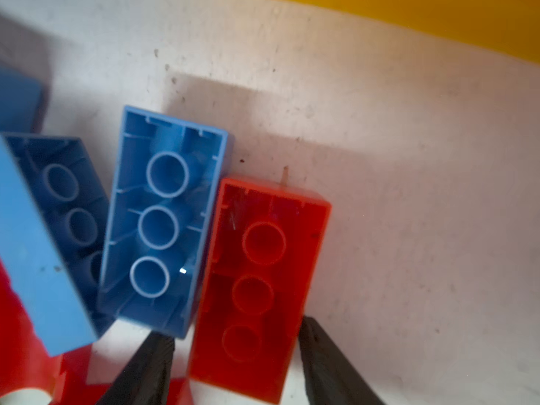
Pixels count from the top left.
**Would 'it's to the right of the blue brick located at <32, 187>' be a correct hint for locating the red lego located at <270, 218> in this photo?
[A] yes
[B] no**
A

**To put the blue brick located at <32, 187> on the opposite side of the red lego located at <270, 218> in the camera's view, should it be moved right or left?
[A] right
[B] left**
A

